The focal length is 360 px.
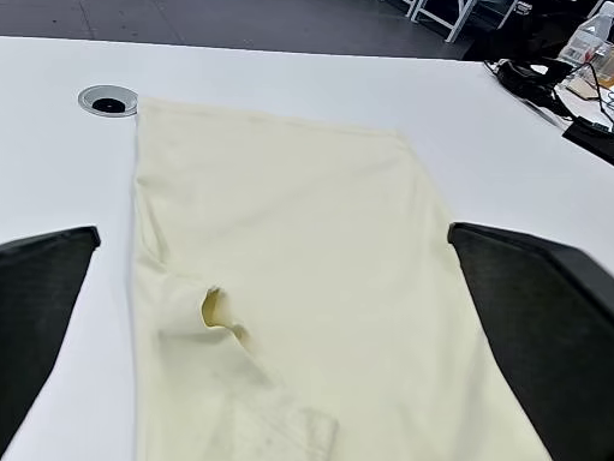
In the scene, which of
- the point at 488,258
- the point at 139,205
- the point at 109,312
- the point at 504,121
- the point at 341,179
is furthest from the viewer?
the point at 504,121

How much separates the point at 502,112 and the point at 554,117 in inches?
5.99

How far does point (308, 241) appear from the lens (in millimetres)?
313

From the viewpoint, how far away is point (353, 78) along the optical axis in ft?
1.969

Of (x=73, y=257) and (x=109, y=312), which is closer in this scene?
(x=73, y=257)

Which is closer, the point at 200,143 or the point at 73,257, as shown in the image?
the point at 73,257

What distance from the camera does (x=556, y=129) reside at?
697 mm

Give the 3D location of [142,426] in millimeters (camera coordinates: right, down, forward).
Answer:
(-85, 101, 187)

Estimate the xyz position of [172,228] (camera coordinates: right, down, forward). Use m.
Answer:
(-0.106, -0.002, 0.283)

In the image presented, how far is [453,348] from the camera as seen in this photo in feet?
0.889

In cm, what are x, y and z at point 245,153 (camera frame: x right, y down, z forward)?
(-6.4, -8.1, 37.9)

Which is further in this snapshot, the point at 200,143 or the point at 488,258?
the point at 200,143

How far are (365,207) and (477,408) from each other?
7.73 inches

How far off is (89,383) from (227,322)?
81 millimetres

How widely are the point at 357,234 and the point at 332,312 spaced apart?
0.094m

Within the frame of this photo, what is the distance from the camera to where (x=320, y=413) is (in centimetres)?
21.3

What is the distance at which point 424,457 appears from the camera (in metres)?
0.213

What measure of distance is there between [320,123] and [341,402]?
13.64 inches

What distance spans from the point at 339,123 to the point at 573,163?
1.344 ft

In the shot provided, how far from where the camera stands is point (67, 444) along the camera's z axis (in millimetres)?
174

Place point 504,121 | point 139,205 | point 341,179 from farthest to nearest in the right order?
point 504,121 → point 341,179 → point 139,205

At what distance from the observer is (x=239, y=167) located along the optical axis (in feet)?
1.180

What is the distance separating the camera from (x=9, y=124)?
314mm
